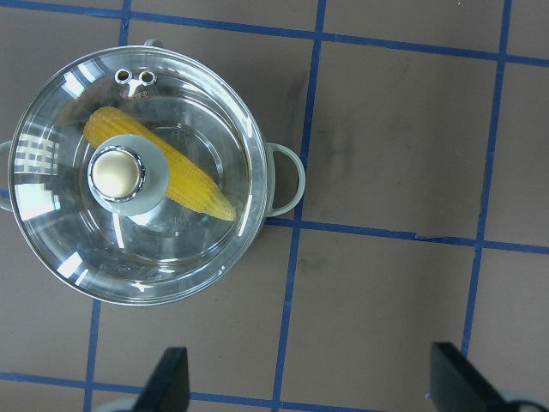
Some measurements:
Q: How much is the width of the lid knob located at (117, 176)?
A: Around 4.1 cm, I'd say.
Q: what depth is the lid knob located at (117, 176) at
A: Around 30.5 cm.
